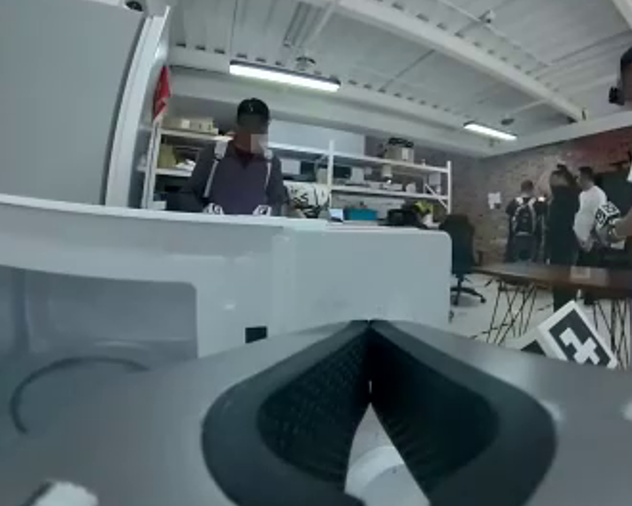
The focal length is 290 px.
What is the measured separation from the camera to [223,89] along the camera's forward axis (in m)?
3.152

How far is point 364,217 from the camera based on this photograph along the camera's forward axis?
11.338ft

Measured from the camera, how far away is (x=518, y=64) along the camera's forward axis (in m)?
2.139

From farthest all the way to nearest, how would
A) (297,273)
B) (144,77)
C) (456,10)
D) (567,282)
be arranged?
(456,10) > (567,282) > (144,77) > (297,273)

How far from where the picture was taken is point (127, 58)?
501 mm

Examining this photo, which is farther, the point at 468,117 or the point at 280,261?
the point at 468,117

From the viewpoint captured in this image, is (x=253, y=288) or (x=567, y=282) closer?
(x=253, y=288)

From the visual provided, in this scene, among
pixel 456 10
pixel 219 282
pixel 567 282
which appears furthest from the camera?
pixel 456 10

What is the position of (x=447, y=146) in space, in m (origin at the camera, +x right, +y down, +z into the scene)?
(1.825, -1.467, 3.568)

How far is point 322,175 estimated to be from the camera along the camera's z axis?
321.6cm

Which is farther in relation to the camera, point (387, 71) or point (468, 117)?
point (468, 117)

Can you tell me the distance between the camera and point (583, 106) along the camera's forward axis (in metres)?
2.546

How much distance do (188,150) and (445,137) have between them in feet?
10.914

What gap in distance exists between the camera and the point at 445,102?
3.349 meters

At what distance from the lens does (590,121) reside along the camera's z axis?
2.455 metres

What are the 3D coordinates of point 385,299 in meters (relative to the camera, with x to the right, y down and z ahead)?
(0.034, 0.024, 0.145)

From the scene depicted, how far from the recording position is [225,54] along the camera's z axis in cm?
274.0

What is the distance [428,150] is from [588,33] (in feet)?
8.553

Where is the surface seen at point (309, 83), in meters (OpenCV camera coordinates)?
(-0.121, -1.631, 2.521)

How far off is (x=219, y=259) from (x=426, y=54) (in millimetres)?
3180

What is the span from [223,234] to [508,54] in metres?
3.327

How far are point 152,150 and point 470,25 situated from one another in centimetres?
316.4

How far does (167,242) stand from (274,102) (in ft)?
12.218
